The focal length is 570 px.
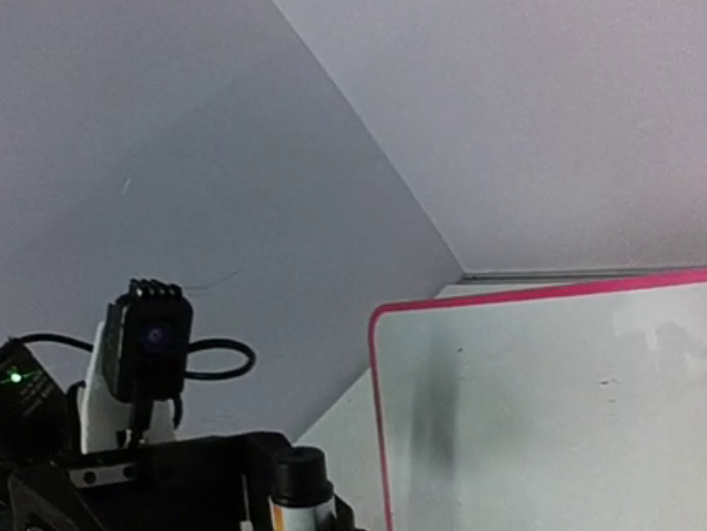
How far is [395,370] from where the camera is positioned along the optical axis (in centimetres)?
38.8

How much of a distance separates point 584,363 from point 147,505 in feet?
0.706

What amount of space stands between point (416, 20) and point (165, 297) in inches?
22.80

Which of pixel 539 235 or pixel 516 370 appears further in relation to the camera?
pixel 539 235

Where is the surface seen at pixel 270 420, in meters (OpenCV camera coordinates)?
(-0.126, 0.239, 0.857)

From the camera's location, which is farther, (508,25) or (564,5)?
(508,25)

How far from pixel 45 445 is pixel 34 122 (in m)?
0.592

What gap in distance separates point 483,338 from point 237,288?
580 millimetres

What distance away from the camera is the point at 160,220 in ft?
2.586

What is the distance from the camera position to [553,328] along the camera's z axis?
0.891 ft

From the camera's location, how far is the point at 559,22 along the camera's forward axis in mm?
540

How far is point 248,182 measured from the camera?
2.810 feet

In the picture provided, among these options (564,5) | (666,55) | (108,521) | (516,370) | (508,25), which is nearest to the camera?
(108,521)

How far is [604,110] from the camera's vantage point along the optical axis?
1.896 ft

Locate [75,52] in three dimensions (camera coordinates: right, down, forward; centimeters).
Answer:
(-40.0, -31.3, 72.8)

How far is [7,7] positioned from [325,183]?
575mm

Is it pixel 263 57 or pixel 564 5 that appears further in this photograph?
pixel 263 57

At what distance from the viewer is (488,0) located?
1.928 ft

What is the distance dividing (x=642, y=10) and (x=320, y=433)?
2.258ft

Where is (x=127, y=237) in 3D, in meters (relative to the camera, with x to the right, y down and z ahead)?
(-0.317, -0.040, 0.763)

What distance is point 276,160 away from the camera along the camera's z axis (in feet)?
2.891

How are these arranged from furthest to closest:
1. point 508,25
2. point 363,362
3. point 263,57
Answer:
1. point 363,362
2. point 263,57
3. point 508,25

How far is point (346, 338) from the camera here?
92.8cm
